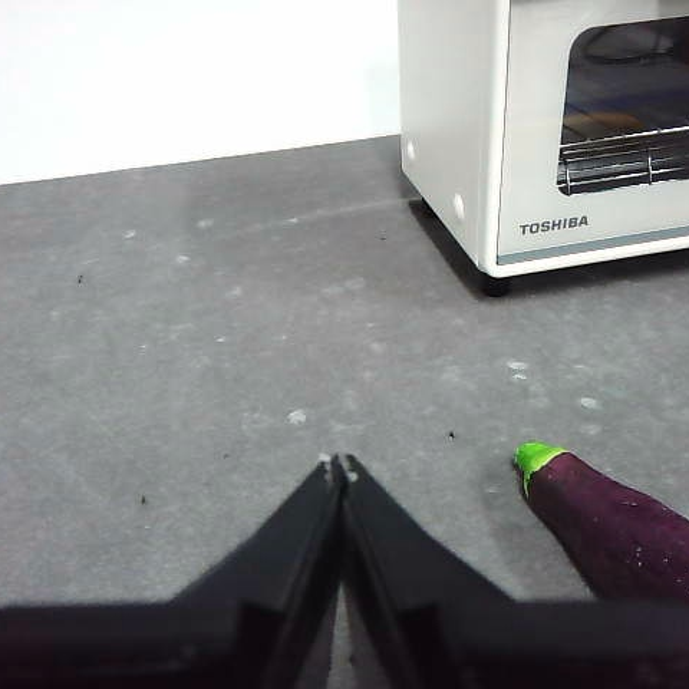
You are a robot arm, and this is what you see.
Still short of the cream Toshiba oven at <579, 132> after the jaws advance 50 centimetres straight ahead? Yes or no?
no
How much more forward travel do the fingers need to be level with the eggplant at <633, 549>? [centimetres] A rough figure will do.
8 centimetres
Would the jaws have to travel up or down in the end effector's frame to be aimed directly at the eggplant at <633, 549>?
down
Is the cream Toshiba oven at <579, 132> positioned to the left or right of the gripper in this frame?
right
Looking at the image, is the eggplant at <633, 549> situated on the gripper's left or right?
right
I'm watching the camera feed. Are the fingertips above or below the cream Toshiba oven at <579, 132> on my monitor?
below
